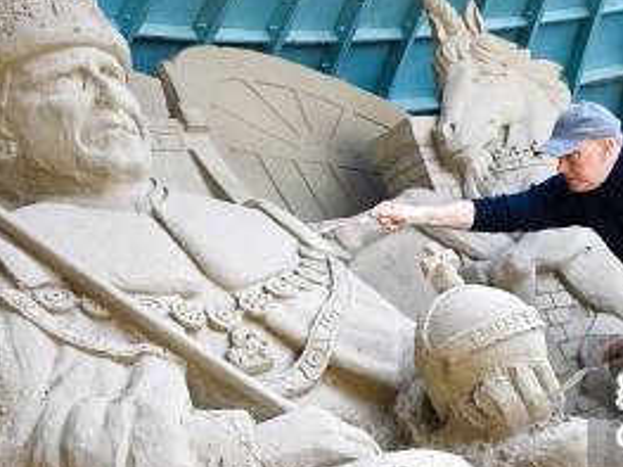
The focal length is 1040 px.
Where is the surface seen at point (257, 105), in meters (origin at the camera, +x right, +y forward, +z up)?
(-0.26, 5.21, 0.63)

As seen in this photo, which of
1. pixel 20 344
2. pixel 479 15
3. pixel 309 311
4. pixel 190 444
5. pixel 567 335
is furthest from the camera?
pixel 479 15

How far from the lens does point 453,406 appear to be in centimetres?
249

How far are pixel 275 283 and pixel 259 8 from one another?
3.13 metres

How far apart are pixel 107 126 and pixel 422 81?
12.2ft

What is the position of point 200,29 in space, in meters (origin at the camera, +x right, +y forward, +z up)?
(-0.58, 5.70, 1.09)

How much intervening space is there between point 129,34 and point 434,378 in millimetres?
3413

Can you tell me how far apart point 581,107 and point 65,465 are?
1912 millimetres

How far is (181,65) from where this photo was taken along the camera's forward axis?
4.92 metres

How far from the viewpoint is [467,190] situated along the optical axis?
508cm

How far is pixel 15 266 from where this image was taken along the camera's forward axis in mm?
2663

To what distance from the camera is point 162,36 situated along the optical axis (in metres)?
5.57

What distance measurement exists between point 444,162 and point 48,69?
244 centimetres

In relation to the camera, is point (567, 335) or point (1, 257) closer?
point (1, 257)

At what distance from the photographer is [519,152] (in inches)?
207

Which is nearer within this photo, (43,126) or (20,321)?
(20,321)

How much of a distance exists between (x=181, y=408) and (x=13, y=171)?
1237mm

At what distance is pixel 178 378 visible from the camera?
2.50m

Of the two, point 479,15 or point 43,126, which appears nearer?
point 43,126

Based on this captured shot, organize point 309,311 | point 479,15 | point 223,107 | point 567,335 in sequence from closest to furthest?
point 309,311 < point 567,335 < point 223,107 < point 479,15

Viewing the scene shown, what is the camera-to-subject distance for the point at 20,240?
2.74 meters

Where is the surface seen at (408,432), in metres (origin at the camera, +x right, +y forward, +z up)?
(0.26, 2.74, -0.53)

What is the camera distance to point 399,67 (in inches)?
252
